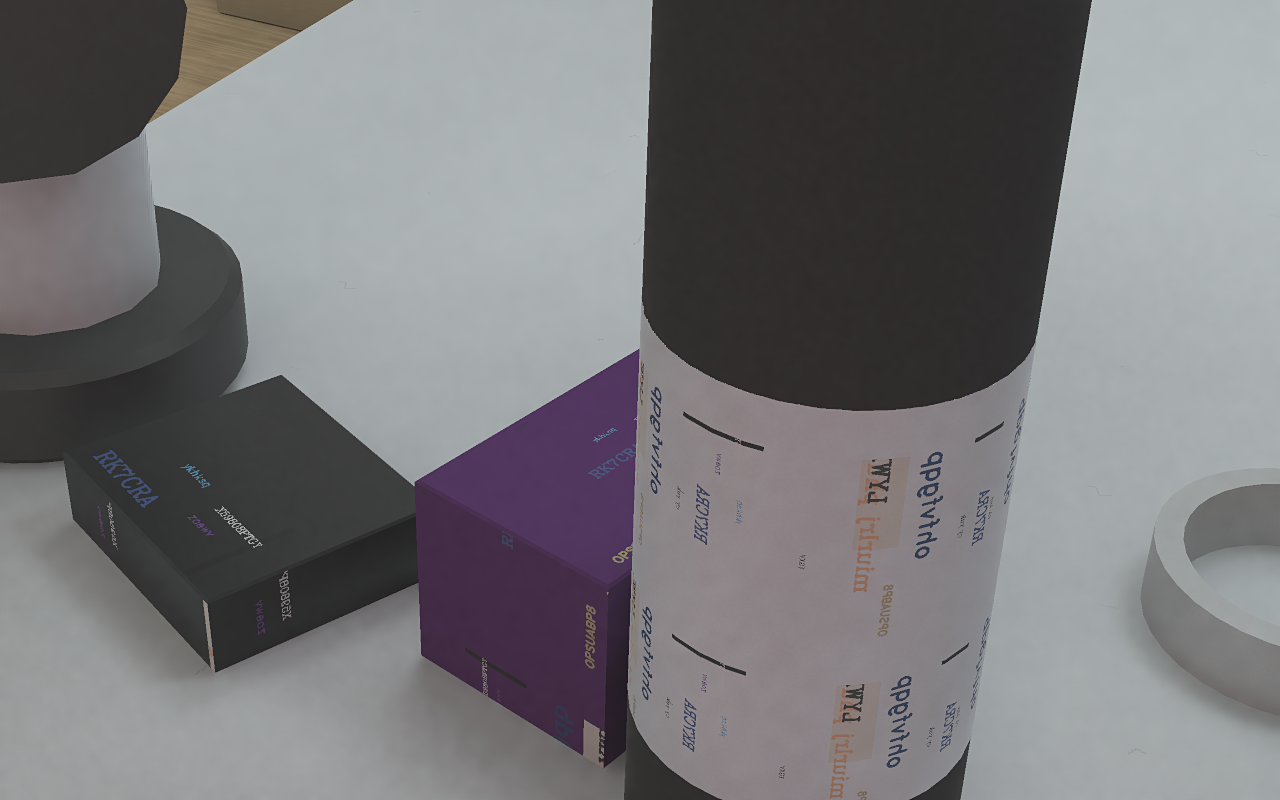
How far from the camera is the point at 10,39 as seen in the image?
1.872 feet

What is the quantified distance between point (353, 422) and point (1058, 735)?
262 millimetres

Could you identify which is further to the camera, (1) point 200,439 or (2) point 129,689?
(1) point 200,439

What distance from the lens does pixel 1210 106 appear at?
0.912m

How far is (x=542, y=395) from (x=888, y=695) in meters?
0.268

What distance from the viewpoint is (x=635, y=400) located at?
567 millimetres

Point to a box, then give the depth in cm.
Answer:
[247,518], 57.4 cm

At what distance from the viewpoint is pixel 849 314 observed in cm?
38.5

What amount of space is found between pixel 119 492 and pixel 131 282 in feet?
0.324

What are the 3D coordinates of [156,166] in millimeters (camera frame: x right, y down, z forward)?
(-205, -99, 826)

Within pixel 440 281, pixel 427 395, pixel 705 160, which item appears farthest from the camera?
pixel 440 281

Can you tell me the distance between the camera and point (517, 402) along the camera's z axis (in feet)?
2.231

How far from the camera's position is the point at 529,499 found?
1.720 feet

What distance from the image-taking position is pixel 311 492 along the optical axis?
1.923ft

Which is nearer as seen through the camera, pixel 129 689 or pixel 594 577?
pixel 594 577

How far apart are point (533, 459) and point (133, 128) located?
6.73 inches

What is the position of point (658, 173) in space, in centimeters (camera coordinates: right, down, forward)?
(0.4, -4.7, 40.2)

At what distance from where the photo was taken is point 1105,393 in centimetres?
69.7
